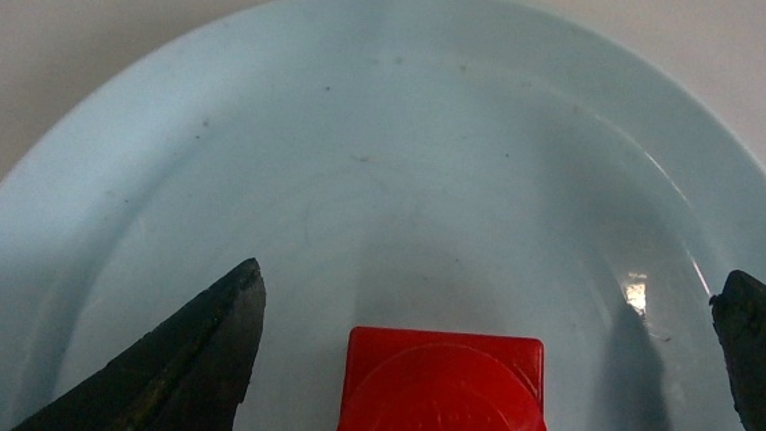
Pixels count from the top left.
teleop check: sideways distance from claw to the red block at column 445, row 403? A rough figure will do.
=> Left 8 mm
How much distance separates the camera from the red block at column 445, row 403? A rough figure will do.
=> 74 mm
